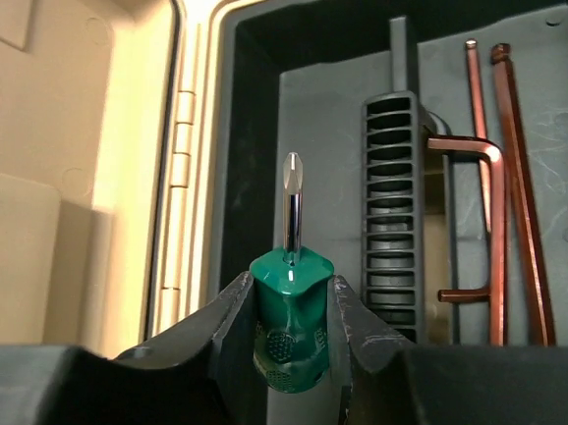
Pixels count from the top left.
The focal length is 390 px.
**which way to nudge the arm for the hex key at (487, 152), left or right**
right

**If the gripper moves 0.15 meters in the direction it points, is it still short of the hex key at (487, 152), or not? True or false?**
false

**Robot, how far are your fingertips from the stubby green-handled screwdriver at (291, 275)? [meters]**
0.025

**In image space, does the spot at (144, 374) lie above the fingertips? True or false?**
false

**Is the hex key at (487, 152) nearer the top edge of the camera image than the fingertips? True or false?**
true

